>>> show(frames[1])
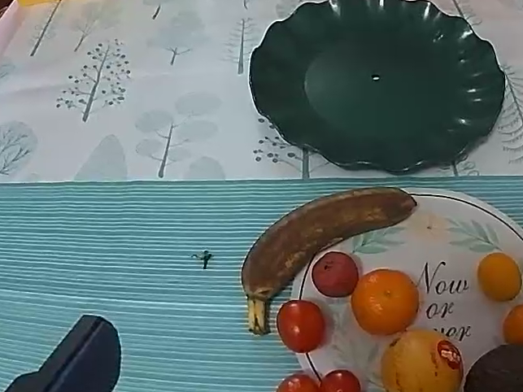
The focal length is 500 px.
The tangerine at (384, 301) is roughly five centimetres across.
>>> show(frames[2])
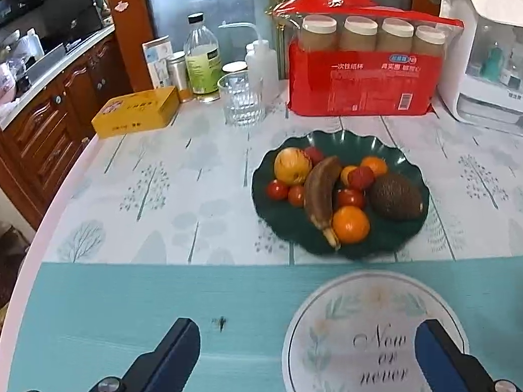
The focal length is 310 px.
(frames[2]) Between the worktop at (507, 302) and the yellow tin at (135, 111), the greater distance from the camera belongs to the yellow tin.
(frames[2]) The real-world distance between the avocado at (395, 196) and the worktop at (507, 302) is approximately twenty centimetres.
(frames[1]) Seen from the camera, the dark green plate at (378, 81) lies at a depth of forty-seven centimetres.
